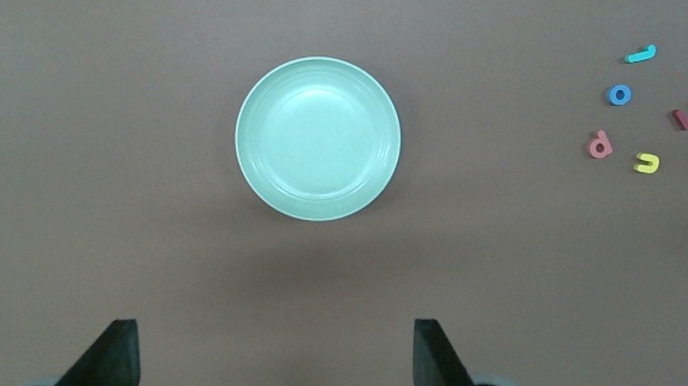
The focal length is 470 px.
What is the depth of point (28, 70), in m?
0.580
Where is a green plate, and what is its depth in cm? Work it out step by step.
Location: (318, 123)
Edge pixels: (236, 138), (399, 138)
Span in pixels = 399 − 236 = 163 px
True span ≈ 19.6 cm
Distance = focal length × true span ÷ span in pixels = 470 × 19.6 ÷ 163 = 56.5 cm
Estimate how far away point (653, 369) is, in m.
0.611
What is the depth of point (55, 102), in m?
0.584
